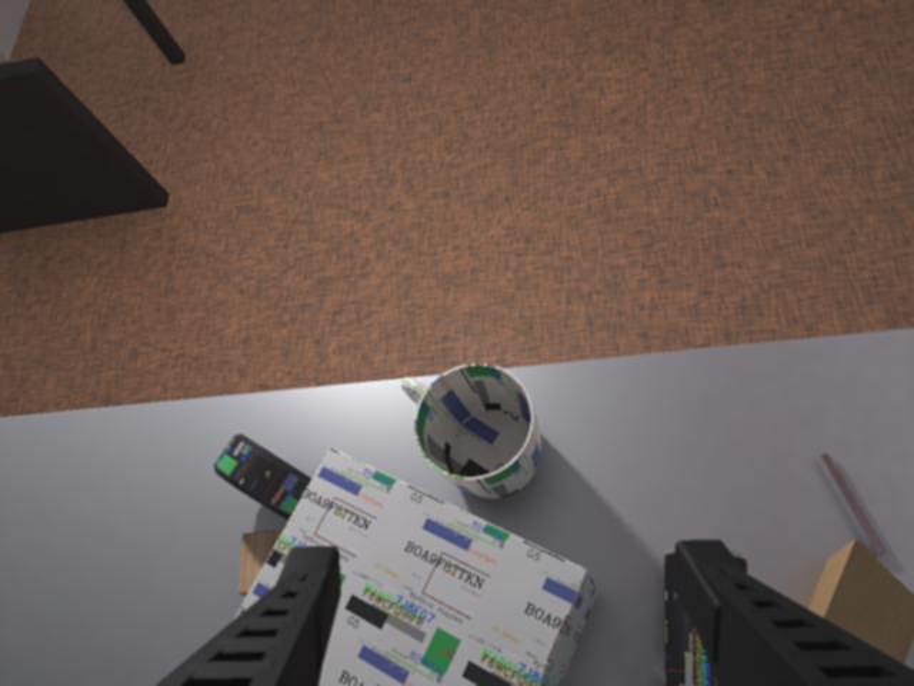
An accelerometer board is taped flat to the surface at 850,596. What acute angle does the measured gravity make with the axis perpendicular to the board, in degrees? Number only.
50

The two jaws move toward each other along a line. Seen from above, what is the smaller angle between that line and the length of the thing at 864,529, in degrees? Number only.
74

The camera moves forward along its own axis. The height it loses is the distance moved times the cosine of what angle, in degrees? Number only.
29

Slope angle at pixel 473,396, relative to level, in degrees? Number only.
85

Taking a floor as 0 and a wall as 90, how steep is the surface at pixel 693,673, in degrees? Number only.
24

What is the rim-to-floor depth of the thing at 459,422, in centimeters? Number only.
8.0

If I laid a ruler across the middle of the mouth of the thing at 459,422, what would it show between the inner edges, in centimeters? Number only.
8.3

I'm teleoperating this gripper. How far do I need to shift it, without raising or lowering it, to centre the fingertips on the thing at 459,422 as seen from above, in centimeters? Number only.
16.9

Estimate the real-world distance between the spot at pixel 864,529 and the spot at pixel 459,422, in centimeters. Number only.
29.9

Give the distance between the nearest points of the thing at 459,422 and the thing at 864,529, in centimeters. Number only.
19.7

